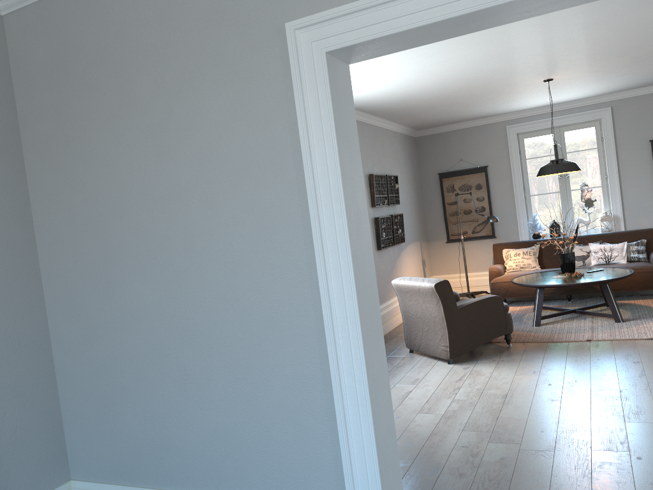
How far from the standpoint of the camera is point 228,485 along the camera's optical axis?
7.89ft

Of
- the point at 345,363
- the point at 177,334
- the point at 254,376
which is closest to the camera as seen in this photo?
the point at 345,363

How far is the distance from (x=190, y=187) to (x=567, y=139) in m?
7.40

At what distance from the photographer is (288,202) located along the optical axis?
2.17 meters

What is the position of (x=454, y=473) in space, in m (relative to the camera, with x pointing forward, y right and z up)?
(3.10, 0.71, -1.28)

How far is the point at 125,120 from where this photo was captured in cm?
248

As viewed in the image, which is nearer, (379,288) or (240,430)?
(240,430)

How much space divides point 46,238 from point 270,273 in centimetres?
126

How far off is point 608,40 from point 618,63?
3.91ft

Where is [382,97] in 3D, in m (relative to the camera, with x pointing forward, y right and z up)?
(6.20, 0.61, 1.58)

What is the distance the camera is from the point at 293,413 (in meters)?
2.24

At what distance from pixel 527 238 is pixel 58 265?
737cm

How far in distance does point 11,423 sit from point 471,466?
92.9 inches

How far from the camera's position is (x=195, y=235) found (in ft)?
7.77

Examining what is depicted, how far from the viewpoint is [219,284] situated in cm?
234

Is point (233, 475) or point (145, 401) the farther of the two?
point (145, 401)

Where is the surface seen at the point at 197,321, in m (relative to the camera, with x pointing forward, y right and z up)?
(2.40, -0.55, -0.34)

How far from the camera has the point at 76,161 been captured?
262cm

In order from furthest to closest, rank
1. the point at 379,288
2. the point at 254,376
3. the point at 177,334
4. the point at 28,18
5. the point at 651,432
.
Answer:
the point at 379,288
the point at 651,432
the point at 28,18
the point at 177,334
the point at 254,376

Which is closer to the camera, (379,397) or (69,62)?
(379,397)

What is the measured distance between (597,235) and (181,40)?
22.8 feet

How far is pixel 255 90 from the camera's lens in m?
2.19

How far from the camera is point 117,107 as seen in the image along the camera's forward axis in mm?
2489
